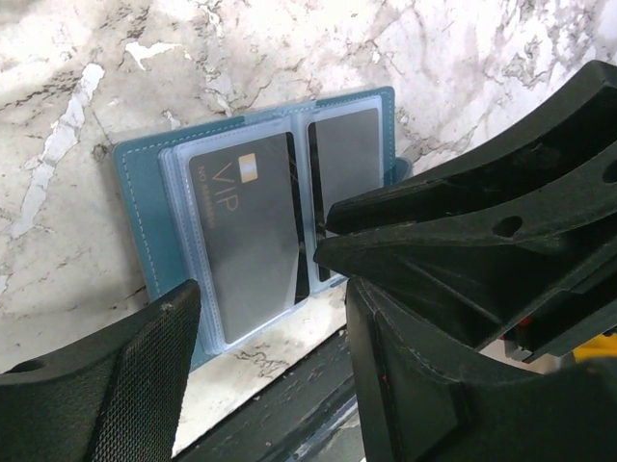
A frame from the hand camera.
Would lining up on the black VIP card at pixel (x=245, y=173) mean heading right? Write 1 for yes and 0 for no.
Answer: 0
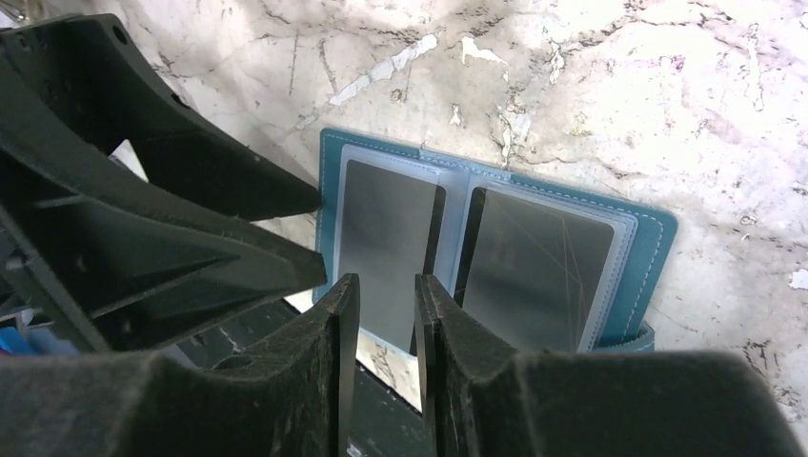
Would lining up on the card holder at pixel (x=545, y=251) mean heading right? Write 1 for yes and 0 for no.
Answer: 1
